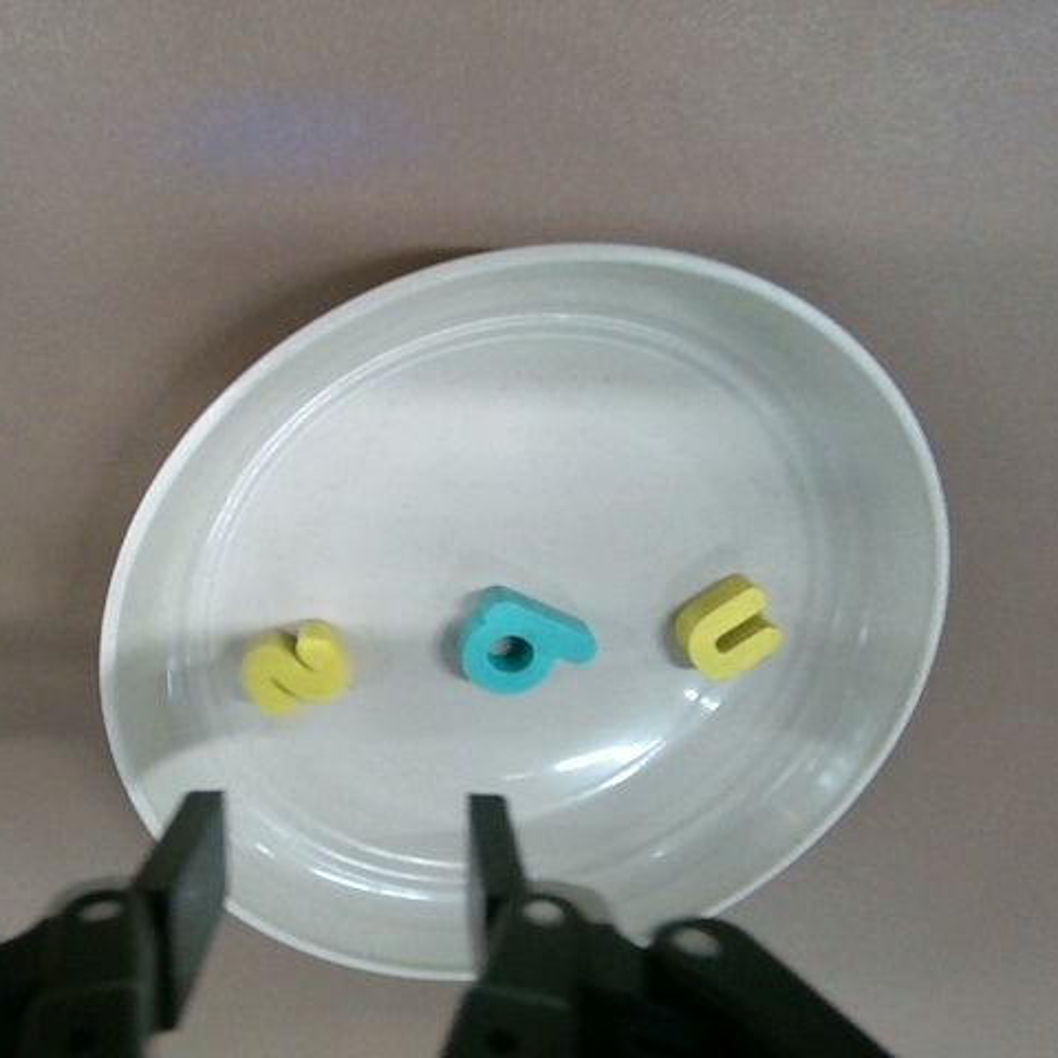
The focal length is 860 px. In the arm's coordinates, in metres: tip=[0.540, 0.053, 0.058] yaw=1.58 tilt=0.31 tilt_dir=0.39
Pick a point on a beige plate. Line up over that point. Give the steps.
Beige plate: pixel (799, 419)
Going straight down, the gripper lands at: (334, 686)
Offset right in the image ~ 0.108 m
Offset up in the image ~ 0.066 m
Image right, in the arm's axes = (cos(yaw), sin(yaw)) = (cos(1.58), sin(1.58)) = (-0.009, 1.000)
Image up, in the arm's axes = (-sin(yaw), cos(yaw)) = (-1.000, -0.009)
Move = offset right * image right + offset up * image up = 0.108 * (-0.009, 1.000) + 0.066 * (-1.000, -0.009) = (-0.067, 0.107) m
New position = tip + move = (0.540, 0.053) + (-0.067, 0.107) = (0.473, 0.160) m
Distance to move = sqrt((-0.067)**2 + 0.107**2) = 0.126 m
Lined up before moving (within 0.02 m)? 0.126 >= 0.02, so no
